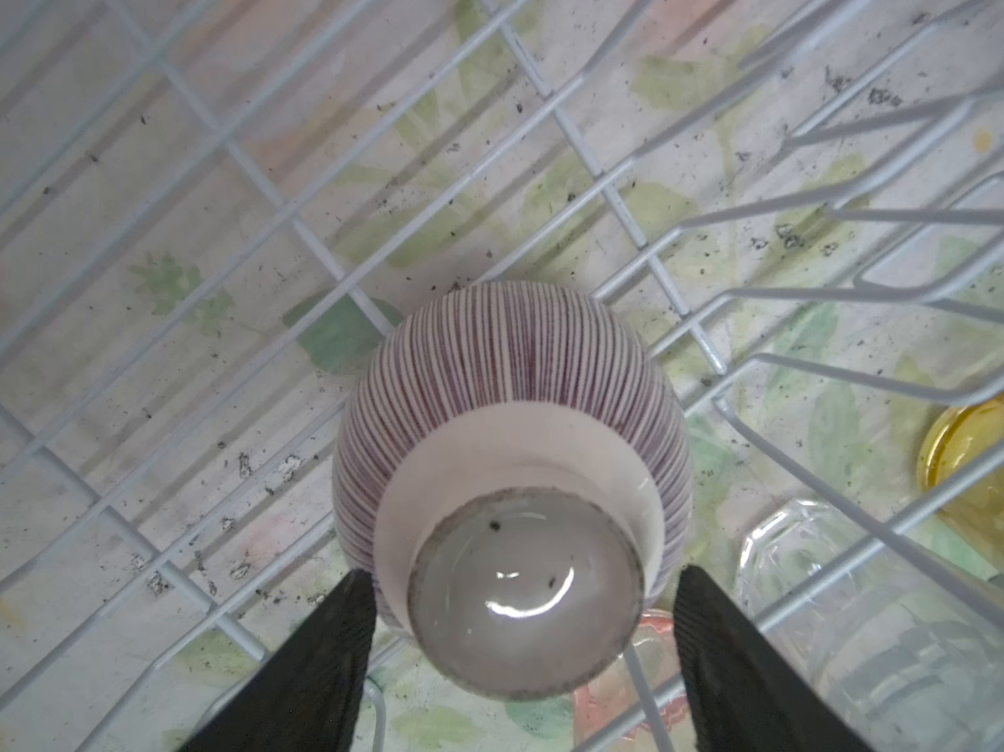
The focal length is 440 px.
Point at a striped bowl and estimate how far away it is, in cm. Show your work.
Location: (514, 460)
Edges: (411, 634), (619, 320)
Span in pixels = sqrt((619 - 411)^2 + (634 - 320)^2) = 377 px
Actual span ≈ 8.5 cm
Depth = focal length * actual span / span in pixels = 440 * 8.5 / 377 = 9.9 cm
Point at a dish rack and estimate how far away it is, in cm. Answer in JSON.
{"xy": [44, 437], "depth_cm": 13.7}
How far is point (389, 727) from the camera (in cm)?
19.5
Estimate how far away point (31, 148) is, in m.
0.144
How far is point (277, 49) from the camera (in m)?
0.143
